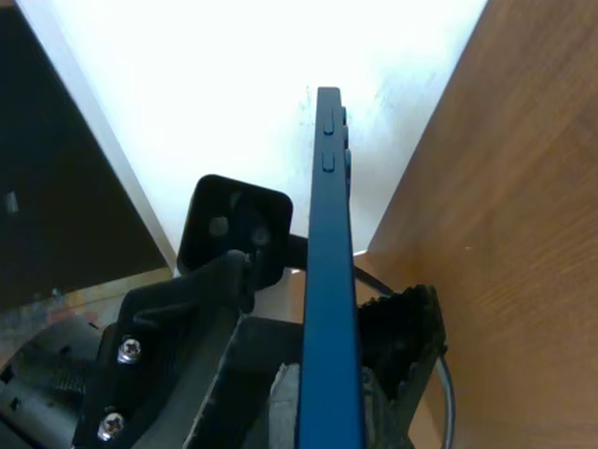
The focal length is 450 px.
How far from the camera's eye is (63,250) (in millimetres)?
1144

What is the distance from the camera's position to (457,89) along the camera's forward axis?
499 mm

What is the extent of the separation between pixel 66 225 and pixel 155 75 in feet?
2.773

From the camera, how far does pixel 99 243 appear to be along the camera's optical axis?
3.789 feet

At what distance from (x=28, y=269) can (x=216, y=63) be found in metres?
0.963

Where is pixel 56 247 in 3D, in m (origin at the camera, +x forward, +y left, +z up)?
(1.142, 0.581, -0.055)

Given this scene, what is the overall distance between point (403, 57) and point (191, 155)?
264mm

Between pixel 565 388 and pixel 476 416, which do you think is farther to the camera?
pixel 476 416

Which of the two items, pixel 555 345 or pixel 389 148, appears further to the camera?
pixel 389 148

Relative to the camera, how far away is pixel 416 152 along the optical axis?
64.0cm

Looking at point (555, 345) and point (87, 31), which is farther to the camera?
point (555, 345)

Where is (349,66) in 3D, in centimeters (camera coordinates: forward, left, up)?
(45.7, -5.2, 16.1)

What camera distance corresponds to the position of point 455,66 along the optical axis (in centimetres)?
49.1

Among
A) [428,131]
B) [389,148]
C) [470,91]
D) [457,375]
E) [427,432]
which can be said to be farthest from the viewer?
[427,432]

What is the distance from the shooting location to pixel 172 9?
35.6 cm

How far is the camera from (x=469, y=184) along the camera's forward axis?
0.522 m

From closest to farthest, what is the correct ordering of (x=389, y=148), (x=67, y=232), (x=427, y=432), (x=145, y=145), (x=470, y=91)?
(x=470, y=91) < (x=145, y=145) < (x=389, y=148) < (x=427, y=432) < (x=67, y=232)

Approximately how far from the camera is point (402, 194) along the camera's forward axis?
71.9 cm

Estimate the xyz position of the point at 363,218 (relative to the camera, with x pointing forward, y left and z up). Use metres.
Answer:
(0.829, -0.120, 0.012)

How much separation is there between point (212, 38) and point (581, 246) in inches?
14.28

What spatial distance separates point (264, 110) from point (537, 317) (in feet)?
1.187

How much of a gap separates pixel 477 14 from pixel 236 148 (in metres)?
0.298

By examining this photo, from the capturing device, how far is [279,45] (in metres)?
0.409
